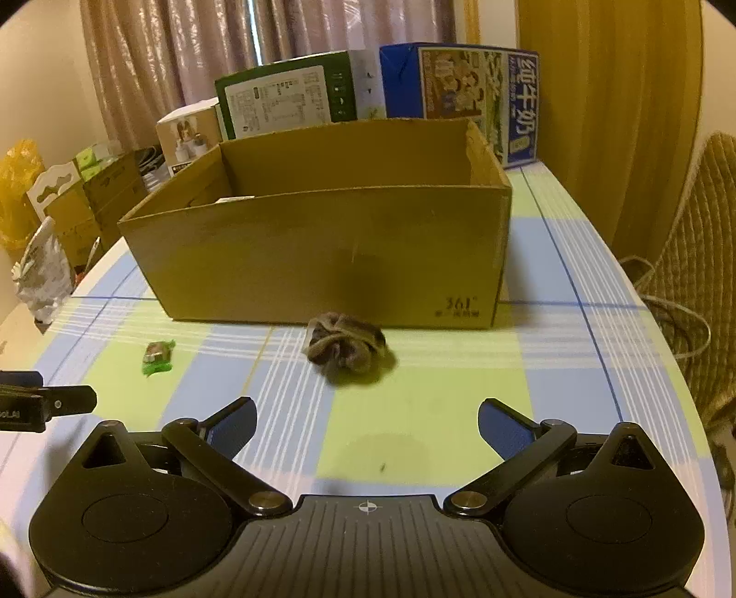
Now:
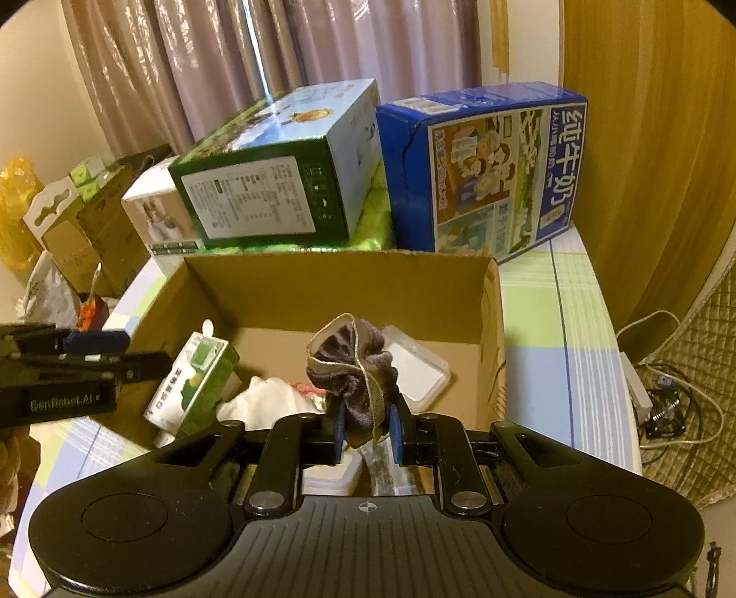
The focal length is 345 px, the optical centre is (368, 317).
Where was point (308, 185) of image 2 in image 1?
[331, 87]
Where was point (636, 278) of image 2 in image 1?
[604, 220]
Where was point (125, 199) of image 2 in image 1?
[160, 122]
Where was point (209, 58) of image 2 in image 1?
[213, 62]
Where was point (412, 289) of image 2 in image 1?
[411, 151]
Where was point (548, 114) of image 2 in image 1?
[506, 58]
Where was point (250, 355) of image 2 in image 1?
hidden
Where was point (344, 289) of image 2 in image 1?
[356, 157]
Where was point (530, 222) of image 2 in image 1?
[501, 144]
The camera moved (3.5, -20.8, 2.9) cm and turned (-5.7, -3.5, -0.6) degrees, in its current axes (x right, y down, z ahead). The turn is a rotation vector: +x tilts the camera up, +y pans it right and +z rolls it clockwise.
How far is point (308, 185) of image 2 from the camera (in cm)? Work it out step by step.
Match in image 1: (331, 87)
Lens distortion: too large to triangulate
Estimated depth ≈ 31.8 cm
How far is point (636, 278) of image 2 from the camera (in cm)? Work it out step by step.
Match in image 1: (604, 220)
Lens distortion: too large to triangulate
Estimated depth ≈ 57.9 cm
